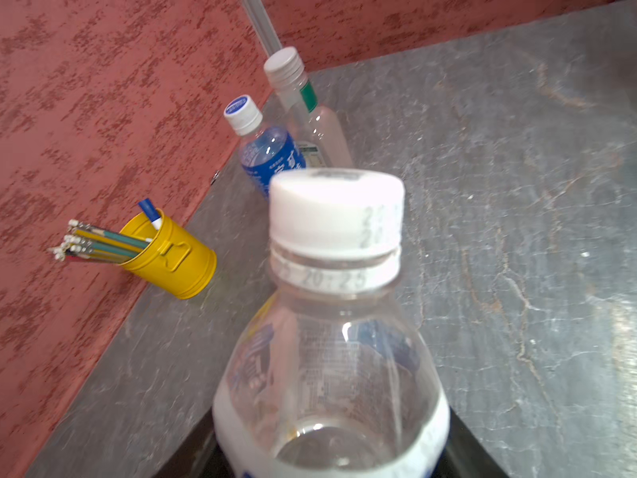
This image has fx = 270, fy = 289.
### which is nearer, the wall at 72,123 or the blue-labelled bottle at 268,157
That would be the blue-labelled bottle.

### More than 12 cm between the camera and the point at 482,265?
yes

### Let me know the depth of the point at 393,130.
Roughly 46.8 cm.

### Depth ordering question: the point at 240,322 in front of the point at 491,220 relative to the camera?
no

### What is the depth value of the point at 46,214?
It's about 42.1 cm away.

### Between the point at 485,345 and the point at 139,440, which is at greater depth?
It's the point at 139,440.

